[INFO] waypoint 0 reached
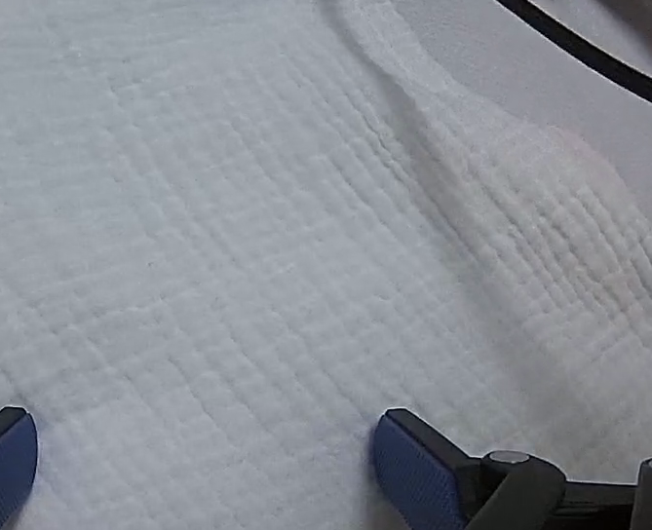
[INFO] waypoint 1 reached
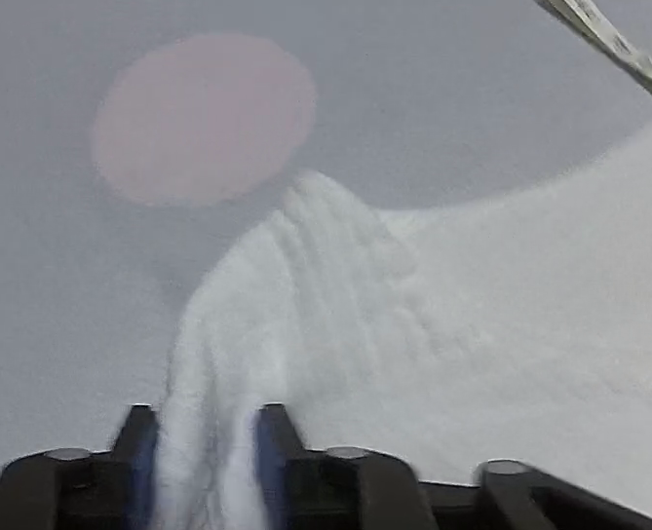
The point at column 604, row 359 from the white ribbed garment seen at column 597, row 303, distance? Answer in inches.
~0.6 inches
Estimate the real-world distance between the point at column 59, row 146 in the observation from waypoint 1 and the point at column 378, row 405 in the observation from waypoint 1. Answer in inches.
~5.6 inches
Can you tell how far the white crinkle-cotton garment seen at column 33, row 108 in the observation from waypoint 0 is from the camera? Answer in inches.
~6.5 inches
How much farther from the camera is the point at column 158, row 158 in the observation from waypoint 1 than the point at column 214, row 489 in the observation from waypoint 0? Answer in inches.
3.0 inches
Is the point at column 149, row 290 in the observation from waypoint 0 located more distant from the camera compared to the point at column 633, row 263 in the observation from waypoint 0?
no
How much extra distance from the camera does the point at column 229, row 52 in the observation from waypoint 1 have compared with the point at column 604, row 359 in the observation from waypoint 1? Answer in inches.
~3.5 inches
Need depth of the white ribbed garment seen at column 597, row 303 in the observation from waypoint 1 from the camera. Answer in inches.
~6.2 inches
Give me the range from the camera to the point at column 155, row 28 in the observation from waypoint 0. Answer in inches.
~7.3 inches
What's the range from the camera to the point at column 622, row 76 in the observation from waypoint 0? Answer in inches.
~9.5 inches
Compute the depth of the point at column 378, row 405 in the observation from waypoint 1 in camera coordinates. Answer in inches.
~5.8 inches
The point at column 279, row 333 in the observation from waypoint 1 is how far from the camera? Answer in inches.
~6.4 inches
